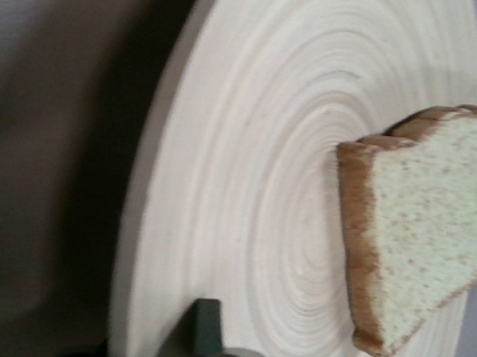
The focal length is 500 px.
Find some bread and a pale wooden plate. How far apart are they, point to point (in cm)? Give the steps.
Bread: pixel (427, 188), depth ≈ 26.6 cm
Pale wooden plate: pixel (333, 25), depth ≈ 20.4 cm
Offset in the image plane ≈ 9.7 cm
Depth offset = 26.6 - 20.4 = 6.2 cm
Total distance = sqrt(offset in the image plane^2 + depth offset^2) = sqrt(9.7^2 + 6.2^2) = 11.5 cm
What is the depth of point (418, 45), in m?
0.27
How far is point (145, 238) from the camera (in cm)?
11.7
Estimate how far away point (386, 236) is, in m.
0.25
